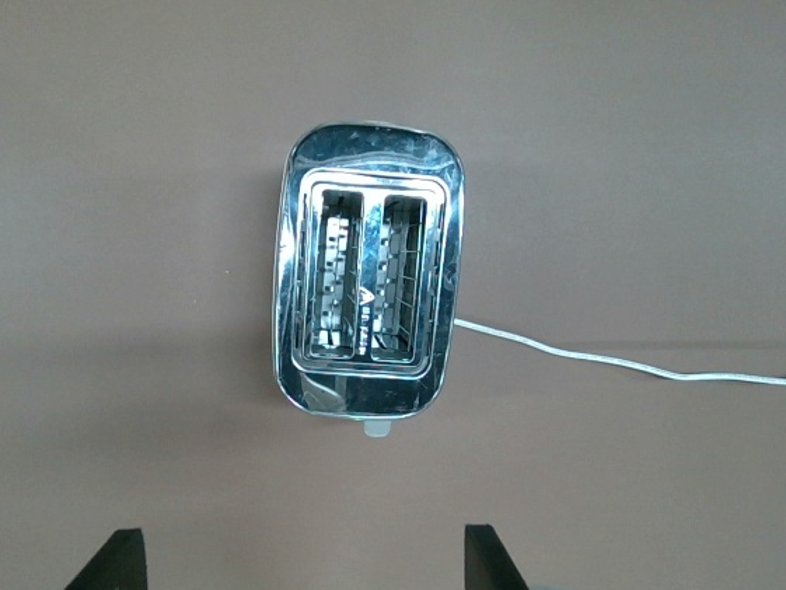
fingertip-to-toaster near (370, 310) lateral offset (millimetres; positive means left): -39
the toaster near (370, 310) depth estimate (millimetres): 461
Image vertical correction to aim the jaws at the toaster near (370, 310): up
